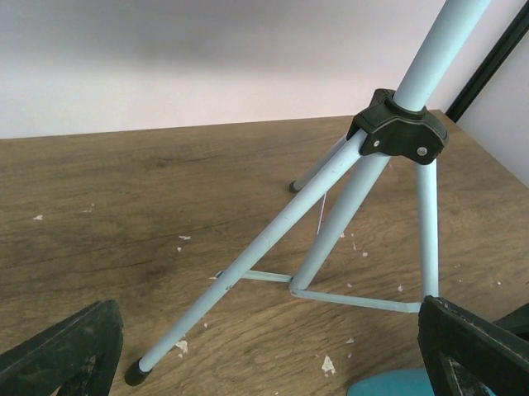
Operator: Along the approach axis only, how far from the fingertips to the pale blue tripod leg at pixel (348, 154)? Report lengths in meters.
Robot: about 0.126 meters
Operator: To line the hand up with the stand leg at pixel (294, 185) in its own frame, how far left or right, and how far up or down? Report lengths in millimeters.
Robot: 41 millimeters right / 122 millimeters down
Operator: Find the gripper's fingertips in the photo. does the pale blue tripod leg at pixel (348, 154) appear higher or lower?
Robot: higher
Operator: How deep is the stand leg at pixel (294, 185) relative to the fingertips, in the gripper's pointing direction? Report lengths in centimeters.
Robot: about 40.4 centimeters
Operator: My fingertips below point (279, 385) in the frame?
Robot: no
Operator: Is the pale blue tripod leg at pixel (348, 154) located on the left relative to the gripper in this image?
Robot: no
